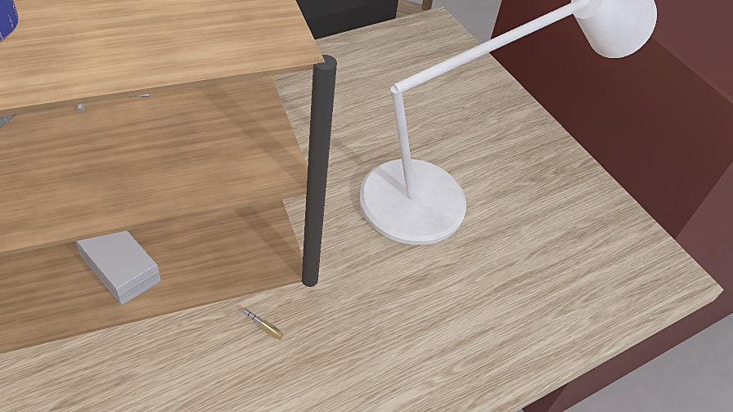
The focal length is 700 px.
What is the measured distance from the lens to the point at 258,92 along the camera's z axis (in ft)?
2.677

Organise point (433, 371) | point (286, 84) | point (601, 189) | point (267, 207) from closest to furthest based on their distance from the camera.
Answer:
1. point (433, 371)
2. point (267, 207)
3. point (601, 189)
4. point (286, 84)

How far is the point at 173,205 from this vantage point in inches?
27.50

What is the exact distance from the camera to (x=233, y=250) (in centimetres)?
87.4

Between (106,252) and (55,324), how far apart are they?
0.317ft

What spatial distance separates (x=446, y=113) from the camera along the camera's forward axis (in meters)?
1.085

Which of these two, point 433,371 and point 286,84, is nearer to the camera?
point 433,371

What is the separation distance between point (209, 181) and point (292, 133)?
0.113 m

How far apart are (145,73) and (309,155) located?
0.180 m

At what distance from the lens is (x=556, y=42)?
1.203 m

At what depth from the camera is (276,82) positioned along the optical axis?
1090 millimetres

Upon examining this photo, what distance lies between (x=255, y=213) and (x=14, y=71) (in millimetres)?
400

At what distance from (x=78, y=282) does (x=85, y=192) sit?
173 millimetres

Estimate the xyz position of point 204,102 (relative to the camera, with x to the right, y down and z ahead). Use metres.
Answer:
(-0.184, -0.118, 0.797)

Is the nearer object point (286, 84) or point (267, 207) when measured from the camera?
point (267, 207)

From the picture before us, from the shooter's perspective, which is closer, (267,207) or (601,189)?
(267,207)

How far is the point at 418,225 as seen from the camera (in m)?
0.915

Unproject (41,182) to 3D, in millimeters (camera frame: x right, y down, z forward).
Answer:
(-326, -23, 700)

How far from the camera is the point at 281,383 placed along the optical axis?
775 millimetres

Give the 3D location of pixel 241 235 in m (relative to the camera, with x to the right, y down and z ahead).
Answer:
(-0.159, 0.038, 0.890)

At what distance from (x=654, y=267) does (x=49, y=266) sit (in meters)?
0.769

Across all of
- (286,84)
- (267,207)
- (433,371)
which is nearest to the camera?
(433,371)

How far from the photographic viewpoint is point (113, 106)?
2.551 feet
